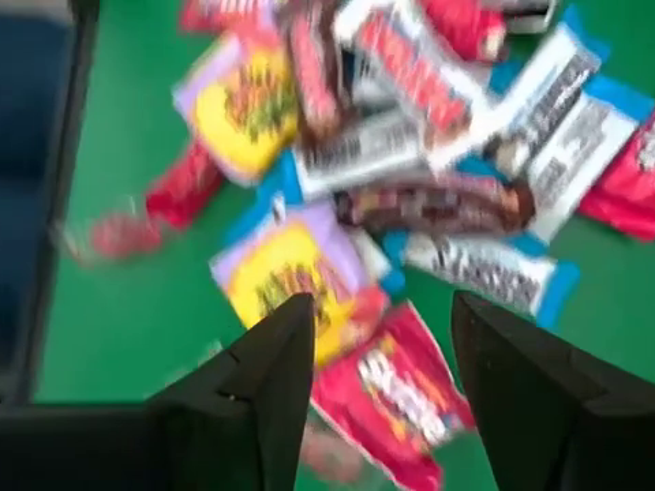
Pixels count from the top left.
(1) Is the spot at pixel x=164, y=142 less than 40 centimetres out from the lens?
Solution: Yes
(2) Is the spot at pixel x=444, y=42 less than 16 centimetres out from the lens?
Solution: No
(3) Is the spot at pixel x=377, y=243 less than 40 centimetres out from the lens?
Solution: Yes
